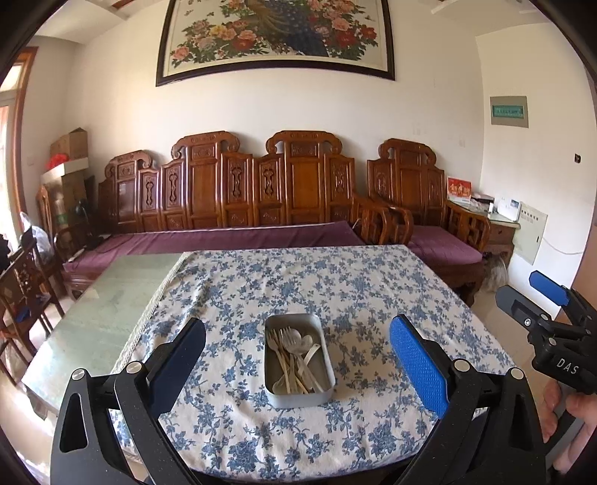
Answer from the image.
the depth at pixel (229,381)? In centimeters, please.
39.1
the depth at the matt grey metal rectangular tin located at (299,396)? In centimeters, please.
32.3
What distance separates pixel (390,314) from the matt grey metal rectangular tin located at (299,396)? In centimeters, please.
35.8
